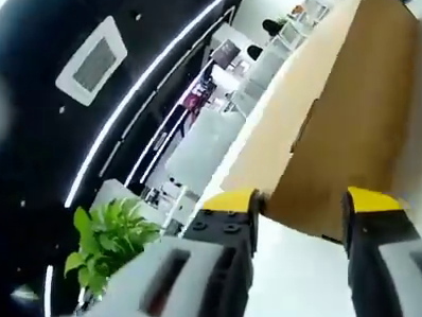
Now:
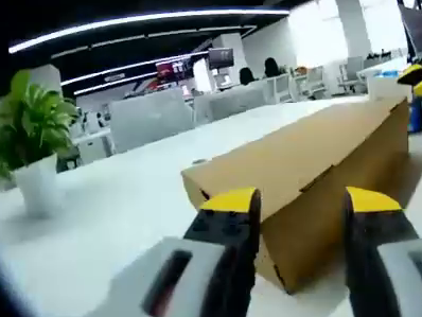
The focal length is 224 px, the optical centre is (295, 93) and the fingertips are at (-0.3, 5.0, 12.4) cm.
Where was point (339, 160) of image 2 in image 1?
[322, 89]
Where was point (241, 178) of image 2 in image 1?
[256, 165]
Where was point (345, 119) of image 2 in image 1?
[324, 36]
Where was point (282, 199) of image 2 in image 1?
[282, 171]
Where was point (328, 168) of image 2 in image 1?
[311, 106]
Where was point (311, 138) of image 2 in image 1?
[303, 78]
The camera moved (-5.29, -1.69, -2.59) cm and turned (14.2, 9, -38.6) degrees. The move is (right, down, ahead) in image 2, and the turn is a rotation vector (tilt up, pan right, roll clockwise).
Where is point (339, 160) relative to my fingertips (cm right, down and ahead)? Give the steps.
In image 1: (322, 89)
Lens distortion: small
With the camera's turn undone = (322, 89) rotated by (-14.2, -9, 38.6) degrees = (267, 148)
Shift in x = 267 − 339 = -72 px
Pixels from centre = 267 − 295 = -28 px
Depth = (focal length × move right − pixels from centre × move ahead) / shift = (224 × (-5.29) − (-28) × (-2.59)) / (-72) = (-1184.96 − 72.52) / (-72) = -1257.48 / (-72) = 17.5 cm
Right of the camera ≈ 3.6 cm
Down from the camera ≈ 5.5 cm
Offset = (right, down, depth) − fingertips = (3.6, 5.5, 17.5) − (-0.3, 5.0, 12.4) = (3.9, 0.5, 5.1) cm
Between the fingers? no
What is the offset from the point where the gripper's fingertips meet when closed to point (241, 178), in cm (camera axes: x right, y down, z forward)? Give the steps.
In image 1: (256, 165)
Lens distortion: small
With the camera's turn undone = (256, 165) rotated by (-14.2, -9, 38.6) degrees = (152, 173)
Shift in x = 152 − 241 = -89 px
Pixels from centre = 152 − 295 = -143 px
Depth = (focal length × move right − pixels from centre × move ahead) / shift = (224 × (-5.29) − (-143) × (-2.59)) / (-89) = (-1184.96 − 370.37) / (-89) = -1555.33 / (-89) = 17.5 cm
Right of the camera ≈ -4.6 cm
Down from the camera ≈ 7.2 cm
Offset = (right, down, depth) − fingertips = (-4.6, 7.2, 17.5) − (-0.3, 5.0, 12.4) = (-4.3, 2.2, 5.1) cm
Between the fingers? no
